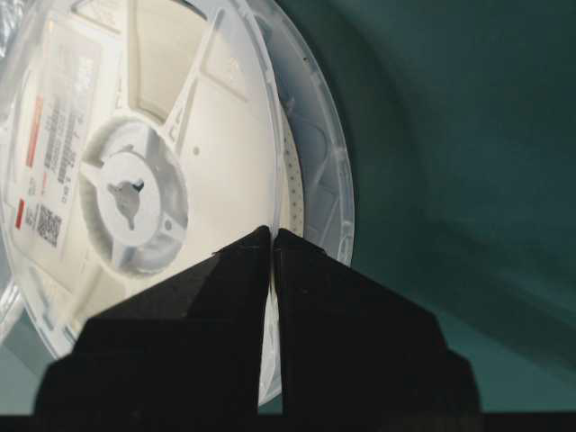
* **the spot at pixel (350,186) depth from viewpoint:** 0.166 m
* **depth at the spot at pixel (162,245):** 0.208 m
* **the spot at pixel (454,343) distance from viewpoint:** 0.159 m
* **far object the spot at pixel (94,281) vs the spot at pixel (490,358):** the spot at pixel (94,281)
* **true distance the spot at pixel (25,331) to the spot at pixel (454,343):** 0.215 m
* **more distant: the spot at pixel (189,114) or the spot at pixel (25,331):** the spot at pixel (25,331)
